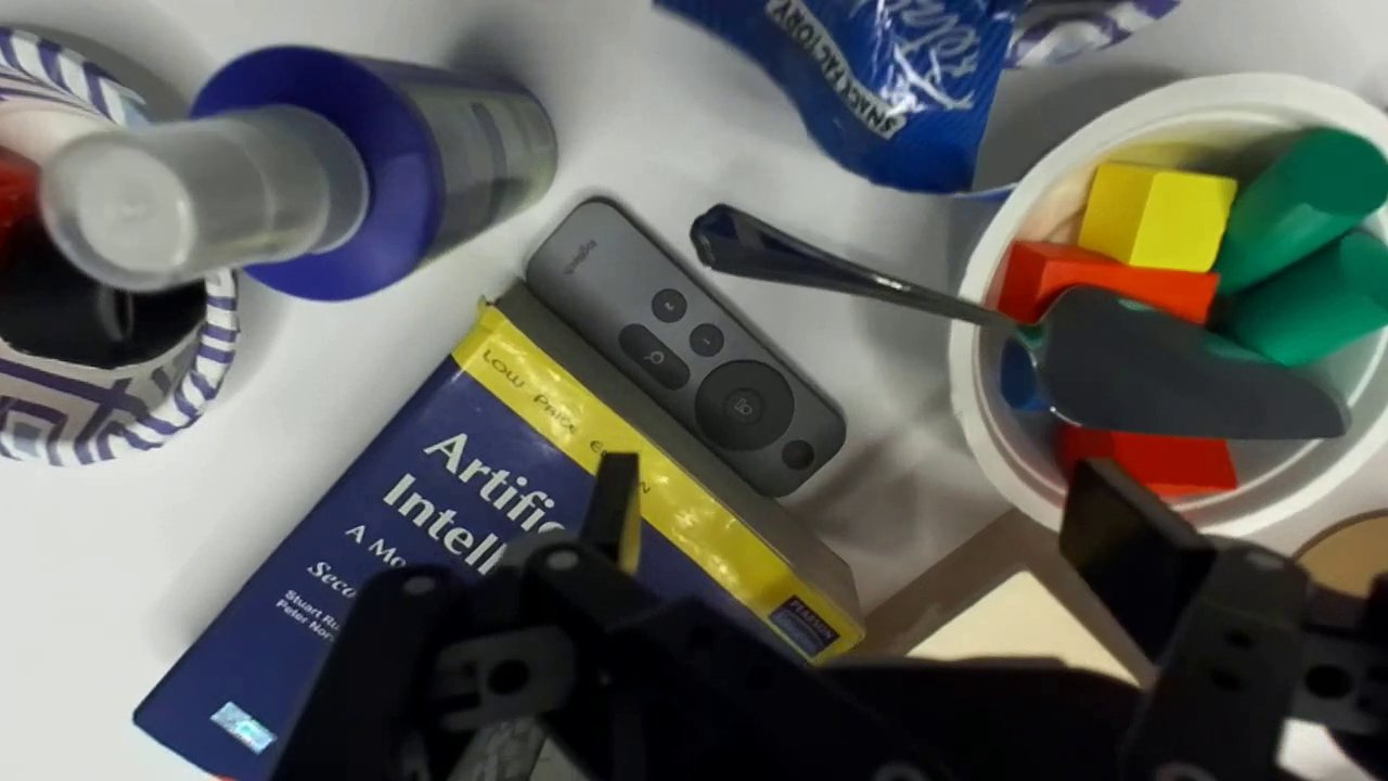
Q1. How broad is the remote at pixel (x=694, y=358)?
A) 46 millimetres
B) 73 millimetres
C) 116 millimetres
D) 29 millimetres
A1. A)

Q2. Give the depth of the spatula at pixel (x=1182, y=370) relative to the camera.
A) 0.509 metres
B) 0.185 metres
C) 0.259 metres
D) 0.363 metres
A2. C)

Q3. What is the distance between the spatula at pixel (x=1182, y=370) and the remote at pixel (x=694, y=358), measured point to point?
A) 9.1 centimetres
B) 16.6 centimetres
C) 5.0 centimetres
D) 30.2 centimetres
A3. B)

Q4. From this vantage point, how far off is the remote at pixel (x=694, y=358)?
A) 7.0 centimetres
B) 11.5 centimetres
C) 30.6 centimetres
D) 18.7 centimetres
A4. C)

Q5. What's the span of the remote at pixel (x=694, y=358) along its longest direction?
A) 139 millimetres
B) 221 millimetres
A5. A)

